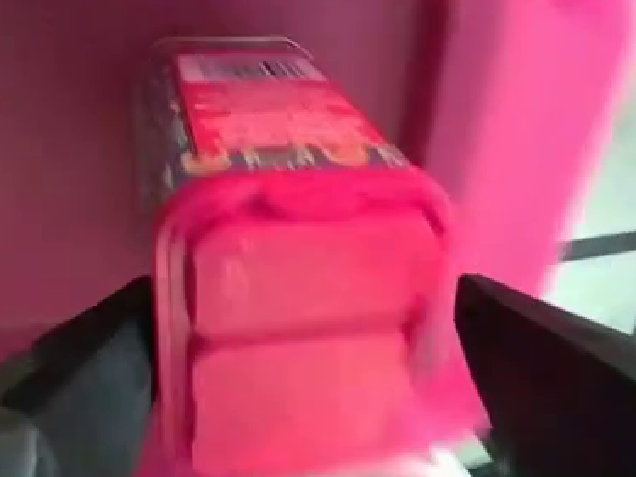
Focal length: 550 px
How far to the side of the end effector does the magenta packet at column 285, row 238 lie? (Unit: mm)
From here, 8 mm left.
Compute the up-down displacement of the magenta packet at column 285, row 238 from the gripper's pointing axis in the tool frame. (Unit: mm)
24 mm up in the tool frame.
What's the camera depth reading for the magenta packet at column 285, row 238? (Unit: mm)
Close to 79 mm.
